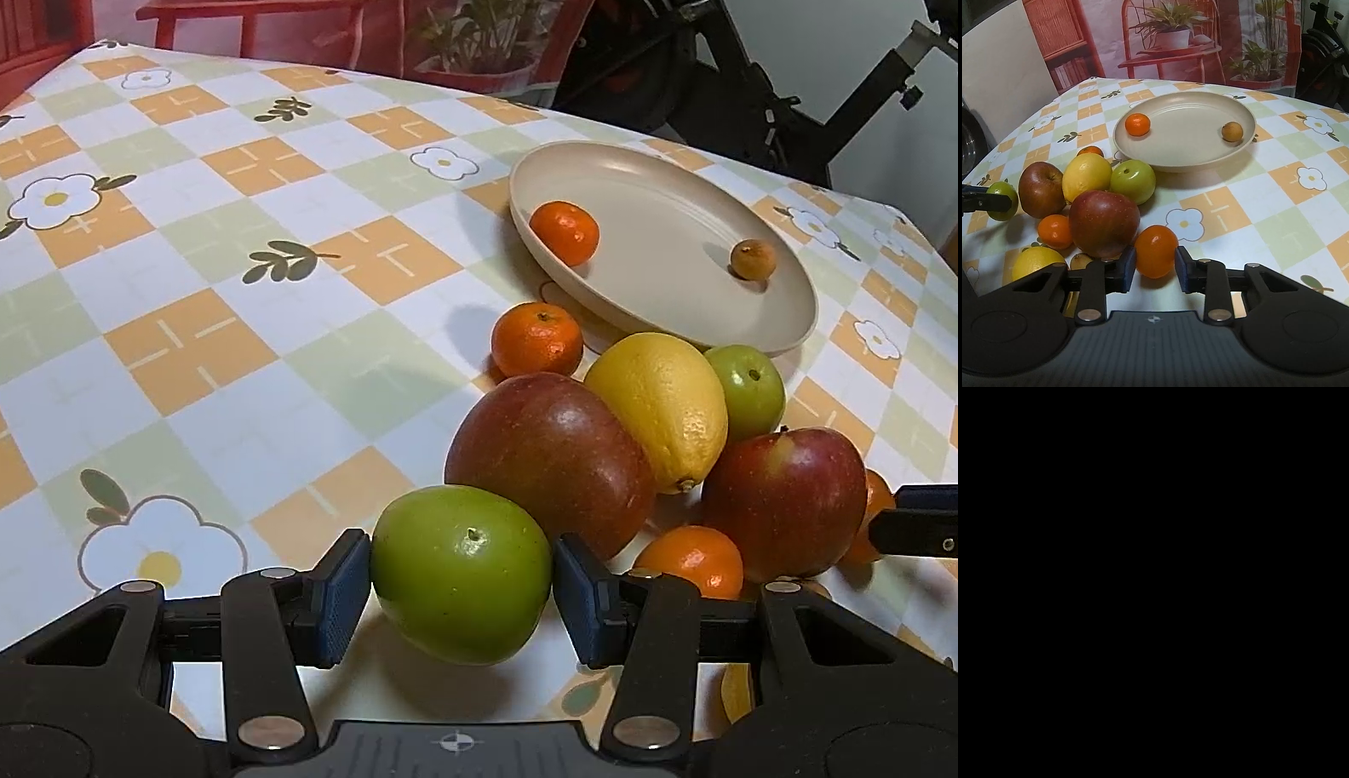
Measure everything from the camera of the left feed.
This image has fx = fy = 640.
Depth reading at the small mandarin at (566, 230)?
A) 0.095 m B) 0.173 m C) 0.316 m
C
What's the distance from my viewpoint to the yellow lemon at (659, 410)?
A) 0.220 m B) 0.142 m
A
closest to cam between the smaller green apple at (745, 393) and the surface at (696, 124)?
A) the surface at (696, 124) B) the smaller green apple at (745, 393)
B
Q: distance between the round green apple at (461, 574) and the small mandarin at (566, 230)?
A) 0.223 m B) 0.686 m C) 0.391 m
A
